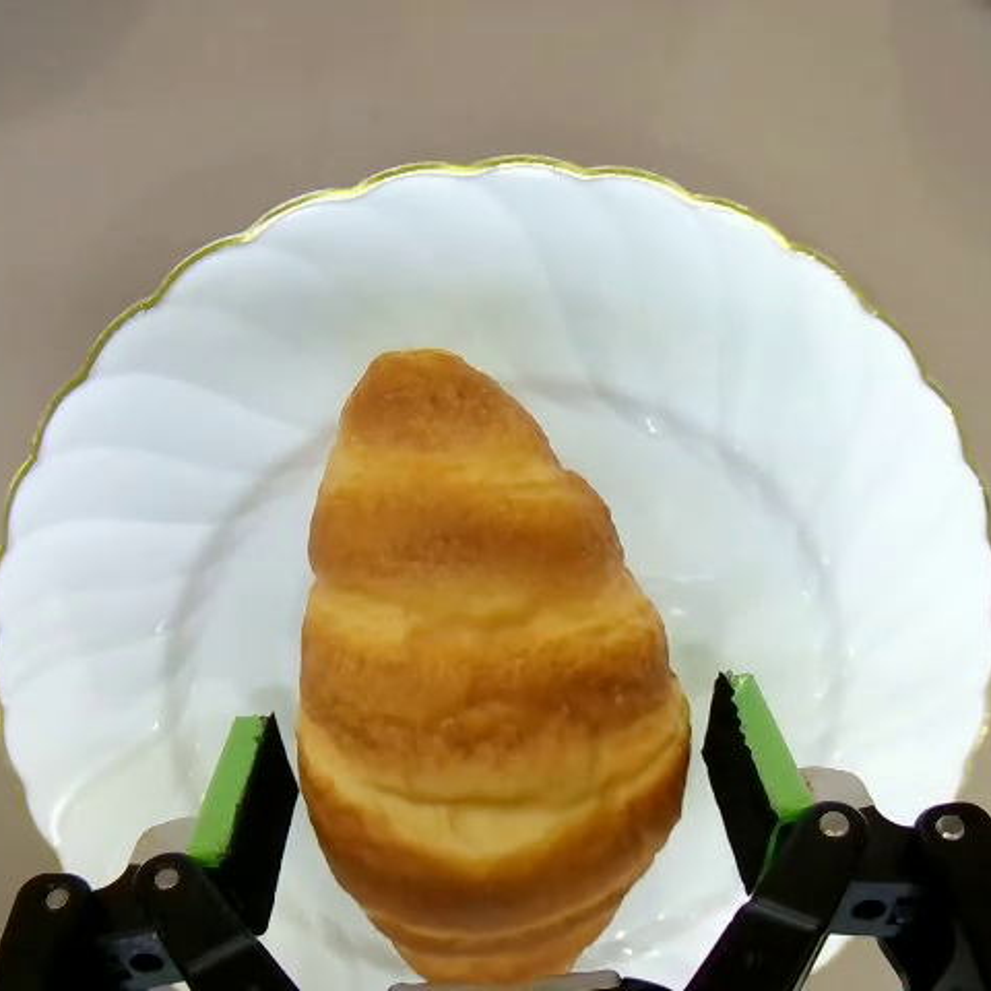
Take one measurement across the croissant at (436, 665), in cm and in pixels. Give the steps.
Physical size ≈ 5.9 cm
Endpoints: (302, 665), (669, 665)
Size in the image = 669 − 302 = 367 px
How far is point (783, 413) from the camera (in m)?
0.128
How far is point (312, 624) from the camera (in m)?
0.116
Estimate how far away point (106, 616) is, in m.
0.141
